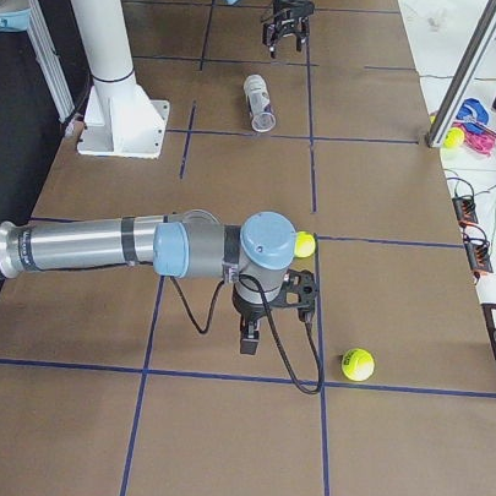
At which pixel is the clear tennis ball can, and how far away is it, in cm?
(263, 118), 149.6 cm
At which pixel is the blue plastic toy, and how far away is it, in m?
(473, 109), 1.685 m
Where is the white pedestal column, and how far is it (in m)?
(119, 120), 1.369 m
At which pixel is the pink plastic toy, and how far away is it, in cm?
(475, 140), 157.3 cm
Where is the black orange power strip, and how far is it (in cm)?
(479, 256), 128.1 cm
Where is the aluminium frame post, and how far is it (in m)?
(484, 41), 1.136 m
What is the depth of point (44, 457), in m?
0.919
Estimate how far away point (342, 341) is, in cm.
106.2
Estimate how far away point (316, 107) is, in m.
1.552
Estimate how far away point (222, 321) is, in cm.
108.5
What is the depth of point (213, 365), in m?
1.028
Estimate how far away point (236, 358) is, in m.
1.036
